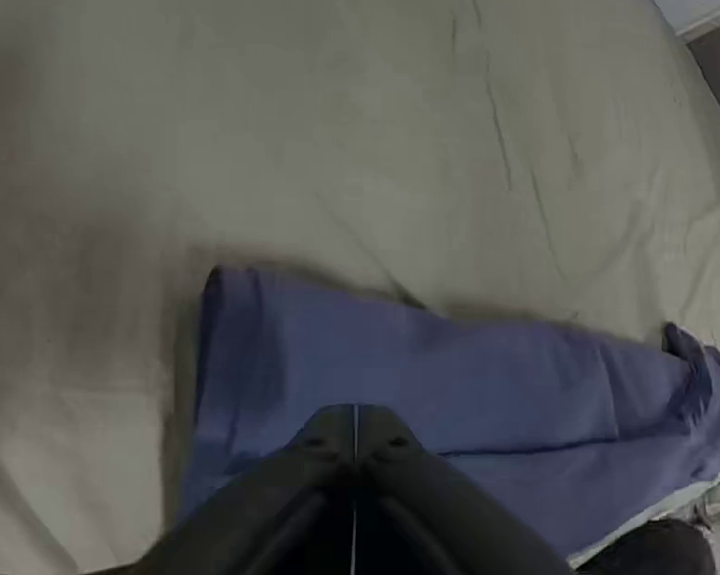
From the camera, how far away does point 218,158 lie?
0.605ft

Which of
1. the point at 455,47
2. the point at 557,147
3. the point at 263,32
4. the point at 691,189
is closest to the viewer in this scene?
the point at 263,32

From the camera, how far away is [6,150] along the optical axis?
133 mm

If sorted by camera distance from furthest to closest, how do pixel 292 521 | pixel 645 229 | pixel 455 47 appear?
1. pixel 645 229
2. pixel 455 47
3. pixel 292 521

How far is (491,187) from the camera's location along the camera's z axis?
30.4 cm

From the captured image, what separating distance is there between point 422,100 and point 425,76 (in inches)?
0.71

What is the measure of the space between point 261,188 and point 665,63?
98.3 cm

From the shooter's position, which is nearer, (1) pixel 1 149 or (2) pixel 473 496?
(2) pixel 473 496

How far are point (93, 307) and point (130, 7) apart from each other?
0.11m

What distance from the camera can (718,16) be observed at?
3.766 feet

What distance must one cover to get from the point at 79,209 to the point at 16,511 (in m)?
0.10

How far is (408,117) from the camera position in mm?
263

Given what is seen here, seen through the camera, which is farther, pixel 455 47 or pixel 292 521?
pixel 455 47

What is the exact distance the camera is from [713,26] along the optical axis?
1154 millimetres

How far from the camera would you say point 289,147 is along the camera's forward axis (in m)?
0.21

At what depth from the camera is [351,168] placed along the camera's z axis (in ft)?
0.75

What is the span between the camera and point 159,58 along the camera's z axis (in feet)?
0.56

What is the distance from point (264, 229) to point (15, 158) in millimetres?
93

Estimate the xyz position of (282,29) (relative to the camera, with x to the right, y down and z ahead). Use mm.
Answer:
(-36, -115, 213)

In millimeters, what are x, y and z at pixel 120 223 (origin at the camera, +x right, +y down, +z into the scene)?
(-77, -18, 157)

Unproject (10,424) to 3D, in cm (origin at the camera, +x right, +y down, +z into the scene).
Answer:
(-9.8, 4.3, 12.6)

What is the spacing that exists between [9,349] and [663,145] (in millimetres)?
764

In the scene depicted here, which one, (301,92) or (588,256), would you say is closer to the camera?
(301,92)
